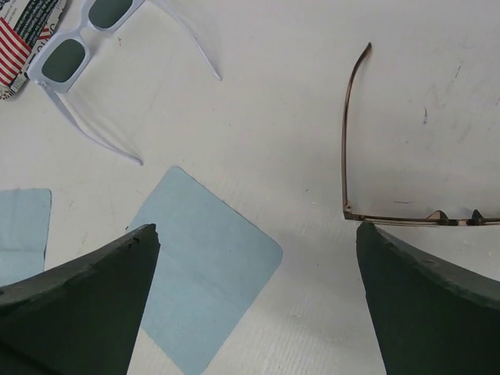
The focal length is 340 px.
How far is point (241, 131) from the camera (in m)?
0.303
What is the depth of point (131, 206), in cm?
32.7
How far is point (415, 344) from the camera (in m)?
0.093
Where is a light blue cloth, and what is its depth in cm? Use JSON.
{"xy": [220, 257], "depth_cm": 28.9}
